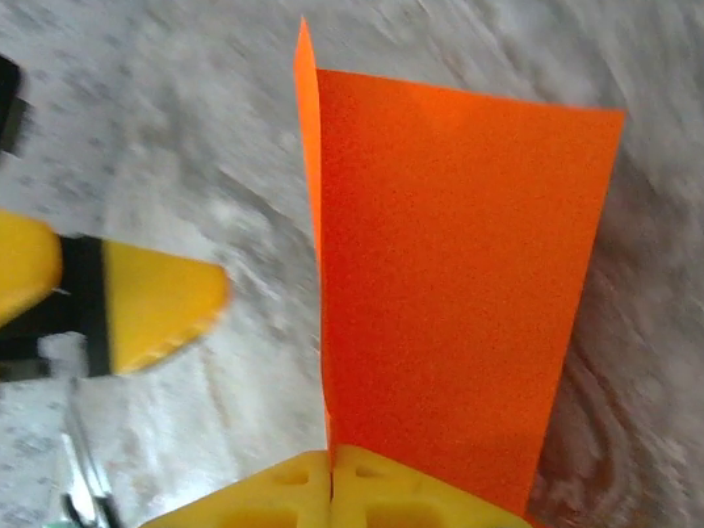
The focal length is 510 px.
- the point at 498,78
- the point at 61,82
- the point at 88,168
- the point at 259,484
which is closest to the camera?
the point at 259,484

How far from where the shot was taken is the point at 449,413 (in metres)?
0.14

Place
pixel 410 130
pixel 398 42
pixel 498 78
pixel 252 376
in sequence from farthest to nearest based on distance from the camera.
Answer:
pixel 252 376, pixel 398 42, pixel 498 78, pixel 410 130

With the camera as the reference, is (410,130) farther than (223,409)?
No

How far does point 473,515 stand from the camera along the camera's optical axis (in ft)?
0.22

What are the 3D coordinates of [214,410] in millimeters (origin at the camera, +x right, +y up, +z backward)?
(-89, -95, -324)

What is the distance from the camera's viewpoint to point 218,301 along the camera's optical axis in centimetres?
19.7

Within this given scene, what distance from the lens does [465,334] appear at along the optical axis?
0.14 meters

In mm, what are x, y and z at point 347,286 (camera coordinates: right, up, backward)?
(-1, -6, -136)

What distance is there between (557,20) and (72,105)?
1.799 feet

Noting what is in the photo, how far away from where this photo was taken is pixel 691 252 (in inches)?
5.21

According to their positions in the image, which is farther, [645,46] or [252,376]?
[252,376]

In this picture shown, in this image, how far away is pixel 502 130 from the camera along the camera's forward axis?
0.449 ft

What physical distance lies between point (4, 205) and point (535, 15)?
1.883ft

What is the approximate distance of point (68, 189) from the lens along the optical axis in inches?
22.65

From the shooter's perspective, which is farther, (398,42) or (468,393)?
(398,42)

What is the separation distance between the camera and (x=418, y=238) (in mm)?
138

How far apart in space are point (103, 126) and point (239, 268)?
0.38m

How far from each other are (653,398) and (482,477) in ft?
0.16

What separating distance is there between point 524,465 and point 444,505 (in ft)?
0.28

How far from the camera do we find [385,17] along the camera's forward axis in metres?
0.23

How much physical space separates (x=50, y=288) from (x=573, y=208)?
130 millimetres

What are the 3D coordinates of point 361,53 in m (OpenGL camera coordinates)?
(0.004, 0.098, -0.241)
